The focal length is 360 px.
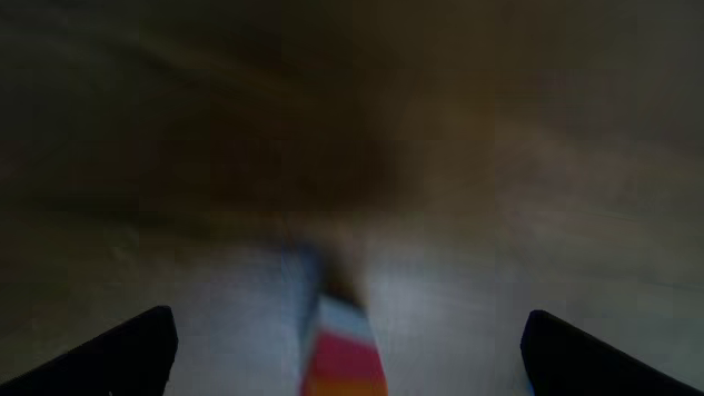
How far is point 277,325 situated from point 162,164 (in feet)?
0.29

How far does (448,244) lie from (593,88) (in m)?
0.10

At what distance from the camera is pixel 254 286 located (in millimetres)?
166

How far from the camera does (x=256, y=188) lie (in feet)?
0.52

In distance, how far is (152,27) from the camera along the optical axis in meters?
0.14

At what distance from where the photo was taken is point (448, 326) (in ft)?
0.58

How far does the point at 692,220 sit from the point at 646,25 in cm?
9.8

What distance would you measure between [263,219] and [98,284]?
0.08 m

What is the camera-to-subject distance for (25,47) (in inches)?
5.59

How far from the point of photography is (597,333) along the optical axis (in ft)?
0.61

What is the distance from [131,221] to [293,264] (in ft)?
0.24

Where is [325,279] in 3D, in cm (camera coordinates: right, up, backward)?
(-1.3, -3.8, -16.8)

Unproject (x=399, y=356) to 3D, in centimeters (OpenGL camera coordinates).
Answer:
(2.4, -7.8, -17.8)

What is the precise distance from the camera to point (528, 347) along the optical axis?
0.09 m

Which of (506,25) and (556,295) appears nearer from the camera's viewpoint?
(506,25)

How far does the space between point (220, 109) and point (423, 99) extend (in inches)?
3.46

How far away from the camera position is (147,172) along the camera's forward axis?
15.4 centimetres

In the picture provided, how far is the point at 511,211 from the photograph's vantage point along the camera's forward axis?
0.562ft

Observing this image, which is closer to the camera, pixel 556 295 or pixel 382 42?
pixel 382 42

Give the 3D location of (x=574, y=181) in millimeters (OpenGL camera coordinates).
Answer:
(106, 8, -173)
